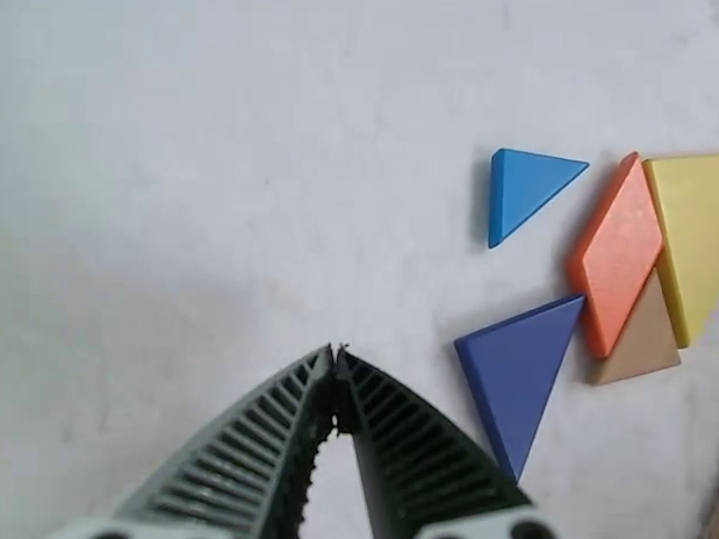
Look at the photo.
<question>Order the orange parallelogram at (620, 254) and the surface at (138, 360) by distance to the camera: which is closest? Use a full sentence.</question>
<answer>Comparing the orange parallelogram at (620, 254) and the surface at (138, 360), the smaller distance from the camera belongs to the surface at (138, 360).</answer>
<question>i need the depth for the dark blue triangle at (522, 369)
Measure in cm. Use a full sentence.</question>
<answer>From where the picture was taken, the dark blue triangle at (522, 369) is about 16.3 centimeters away.</answer>
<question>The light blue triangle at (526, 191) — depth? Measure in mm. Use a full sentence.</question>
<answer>The light blue triangle at (526, 191) sits 174 millimeters from the camera.</answer>
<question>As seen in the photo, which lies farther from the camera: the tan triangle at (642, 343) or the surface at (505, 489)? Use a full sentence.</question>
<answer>Of the tan triangle at (642, 343) and the surface at (505, 489), the camera is farther from the tan triangle at (642, 343).</answer>
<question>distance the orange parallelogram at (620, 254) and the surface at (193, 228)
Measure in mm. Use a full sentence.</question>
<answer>The Euclidean distance from the orange parallelogram at (620, 254) to the surface at (193, 228) measures 139 millimeters.</answer>
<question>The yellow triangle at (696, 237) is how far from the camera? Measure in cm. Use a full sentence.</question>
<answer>The yellow triangle at (696, 237) appears at a camera distance of 18.2 centimeters.</answer>
